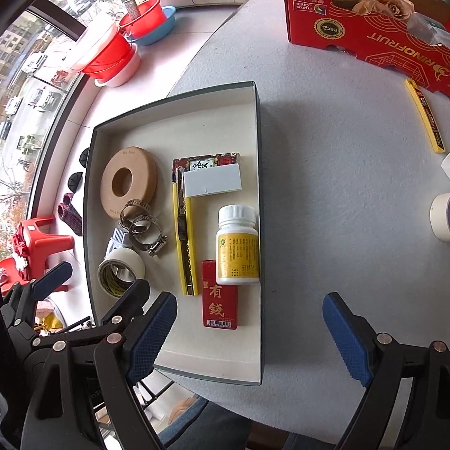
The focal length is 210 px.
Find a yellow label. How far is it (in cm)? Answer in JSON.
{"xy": [238, 249], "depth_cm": 15.9}
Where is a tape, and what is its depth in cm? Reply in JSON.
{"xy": [123, 260], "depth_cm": 17.8}
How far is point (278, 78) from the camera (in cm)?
18.8
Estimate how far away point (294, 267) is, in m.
0.195
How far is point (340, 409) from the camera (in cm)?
18.9
